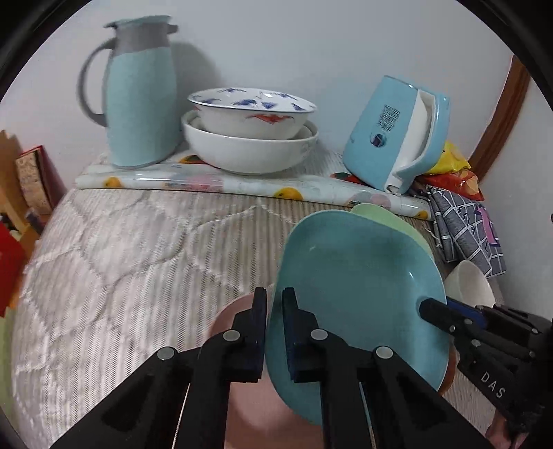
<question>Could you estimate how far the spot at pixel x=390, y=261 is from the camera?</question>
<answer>6.4 inches</answer>
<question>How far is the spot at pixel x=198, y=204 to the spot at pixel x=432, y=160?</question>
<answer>12.4 inches</answer>
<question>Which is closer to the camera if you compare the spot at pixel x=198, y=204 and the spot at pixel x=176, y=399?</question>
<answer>the spot at pixel x=176, y=399</answer>
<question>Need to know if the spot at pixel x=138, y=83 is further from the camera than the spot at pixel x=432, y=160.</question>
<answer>nope</answer>
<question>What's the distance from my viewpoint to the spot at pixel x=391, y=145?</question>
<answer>10.5 inches</answer>
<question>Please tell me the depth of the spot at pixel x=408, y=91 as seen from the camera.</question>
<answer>8.2 inches</answer>
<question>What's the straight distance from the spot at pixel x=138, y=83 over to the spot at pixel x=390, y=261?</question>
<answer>13.8 inches</answer>
